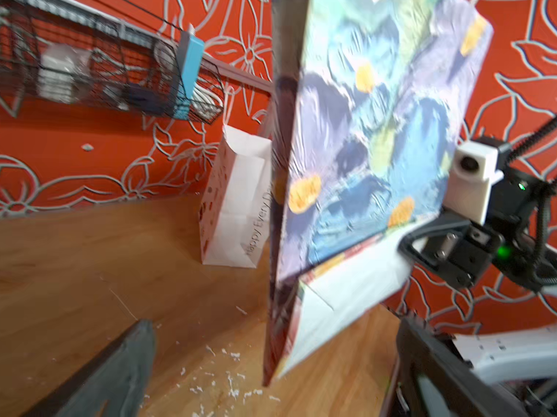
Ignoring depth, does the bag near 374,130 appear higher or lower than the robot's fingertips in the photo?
Higher
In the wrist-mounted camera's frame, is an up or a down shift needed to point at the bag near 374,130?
Up
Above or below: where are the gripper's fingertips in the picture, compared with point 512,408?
Above
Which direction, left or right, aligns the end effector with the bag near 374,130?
Right
